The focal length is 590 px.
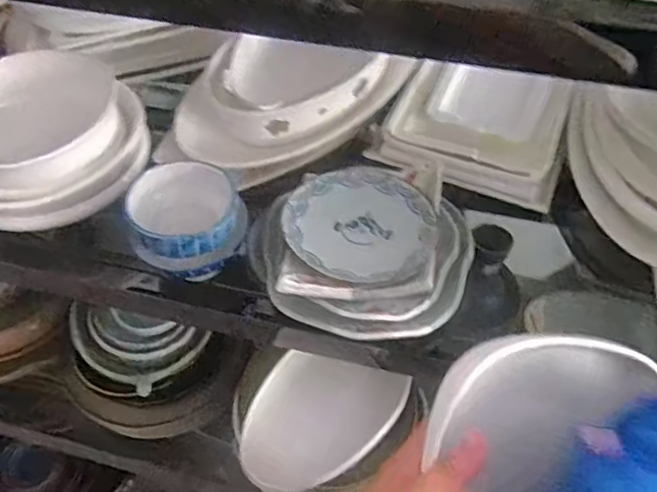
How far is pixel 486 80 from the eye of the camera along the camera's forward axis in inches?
32.97

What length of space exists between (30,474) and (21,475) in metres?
0.022

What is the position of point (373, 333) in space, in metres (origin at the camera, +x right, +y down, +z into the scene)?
(0.048, 0.093, 0.625)

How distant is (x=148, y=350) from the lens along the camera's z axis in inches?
33.84

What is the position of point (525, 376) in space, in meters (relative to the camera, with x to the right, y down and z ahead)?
(0.148, 0.099, 0.447)

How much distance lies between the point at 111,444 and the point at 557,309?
996 millimetres

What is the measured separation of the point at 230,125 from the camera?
30.62 inches

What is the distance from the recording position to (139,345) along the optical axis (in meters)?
0.852

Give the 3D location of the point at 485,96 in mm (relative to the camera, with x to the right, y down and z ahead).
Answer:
(217, -207, 817)

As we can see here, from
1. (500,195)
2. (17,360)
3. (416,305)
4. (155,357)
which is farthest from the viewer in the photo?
(17,360)

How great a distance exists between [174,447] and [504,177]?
0.961 meters

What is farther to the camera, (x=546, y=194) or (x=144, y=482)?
(x=144, y=482)

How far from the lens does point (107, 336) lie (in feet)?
2.758

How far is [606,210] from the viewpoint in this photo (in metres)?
0.743

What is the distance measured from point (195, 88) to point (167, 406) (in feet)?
1.544

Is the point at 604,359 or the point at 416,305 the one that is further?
the point at 416,305

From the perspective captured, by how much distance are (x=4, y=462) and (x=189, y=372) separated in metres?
0.774

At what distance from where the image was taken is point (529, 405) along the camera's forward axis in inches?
17.44

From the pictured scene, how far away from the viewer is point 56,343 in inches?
39.38

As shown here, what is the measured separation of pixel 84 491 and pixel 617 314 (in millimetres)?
1183

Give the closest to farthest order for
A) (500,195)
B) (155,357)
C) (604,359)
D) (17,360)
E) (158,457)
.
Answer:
(604,359), (500,195), (155,357), (17,360), (158,457)

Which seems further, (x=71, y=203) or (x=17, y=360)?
(x=17, y=360)

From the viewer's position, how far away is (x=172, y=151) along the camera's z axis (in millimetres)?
788
